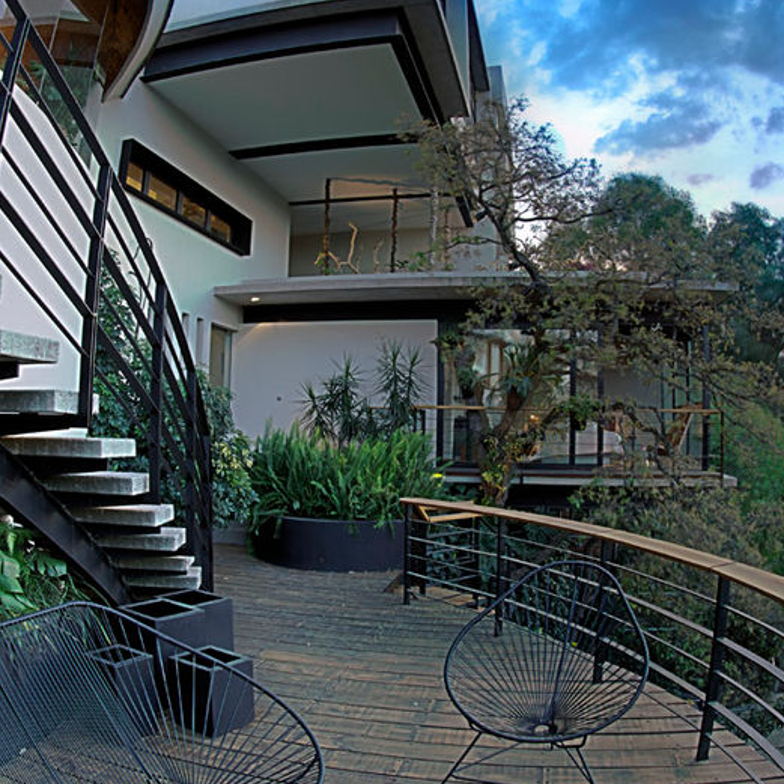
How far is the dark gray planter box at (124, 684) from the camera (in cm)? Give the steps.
Edge pixels: (109, 645), (155, 732)
Actual size ≈ 42.2 cm
Size in the image = √((155 − 109)² + (732 − 645)²) = 98 px
Focal length ≈ 770 px
Depth = focal length × actual size / size in the image = 770 × 42.2 / 98 = 331.6 cm
